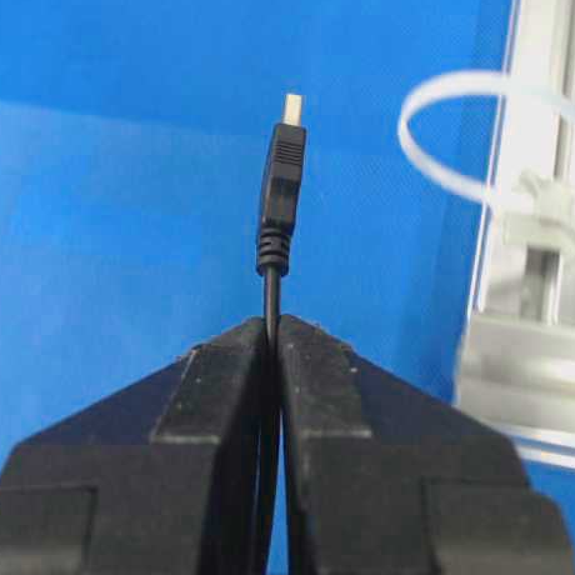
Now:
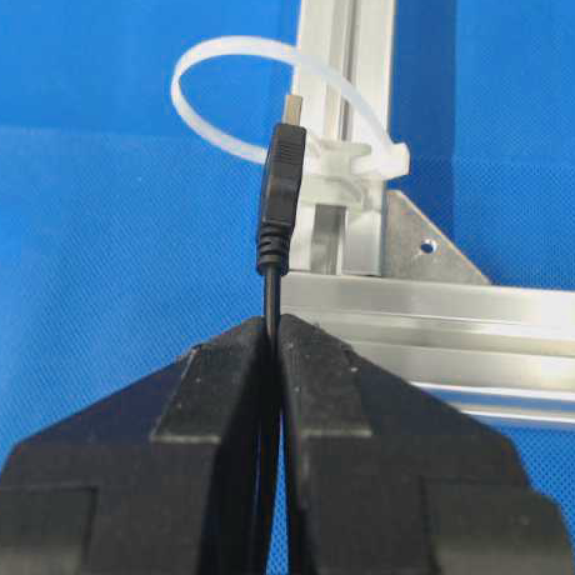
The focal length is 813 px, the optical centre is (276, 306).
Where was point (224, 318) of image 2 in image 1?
[407, 352]
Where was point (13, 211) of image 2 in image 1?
[191, 219]
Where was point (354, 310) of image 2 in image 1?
[564, 365]
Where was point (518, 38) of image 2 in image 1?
out of view
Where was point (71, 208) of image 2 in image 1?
[251, 220]
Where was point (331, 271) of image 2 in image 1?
[536, 318]
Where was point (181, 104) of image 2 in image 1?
[405, 133]
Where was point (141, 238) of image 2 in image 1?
[323, 258]
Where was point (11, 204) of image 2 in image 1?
[190, 211]
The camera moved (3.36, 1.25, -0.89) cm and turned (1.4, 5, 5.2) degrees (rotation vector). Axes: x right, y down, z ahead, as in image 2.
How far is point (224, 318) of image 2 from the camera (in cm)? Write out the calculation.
In image 1: (407, 352)
Lens distortion: small
Corrected for the turn = (407, 352) rotated by (-1.4, -5, -5.2) degrees = (340, 363)
Shift in x = 340 - 224 = 116 px
Pixels from centre = 340 - 276 = 64 px
Depth = (focal length * move right - pixels from centre * move ahead) / shift = (813 * 3.36 - 64 * (-0.89)) / 116 = (2731.68 - (-56.96)) / 116 = 2788.64 / 116 = 24.0 cm
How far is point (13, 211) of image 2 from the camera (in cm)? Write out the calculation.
In image 1: (191, 219)
Lens distortion: small
Corrected for the turn = (191, 219) rotated by (-1.4, -5, -5.2) degrees = (112, 249)
Shift in x = 112 - 13 = 99 px
Pixels from centre = 112 - 276 = -164 px
Depth = (focal length * move right - pixels from centre * move ahead) / shift = (813 * 3.36 - (-164) * (-0.89)) / 99 = (2731.68 - 145.96) / 99 = 2585.72 / 99 = 26.1 cm
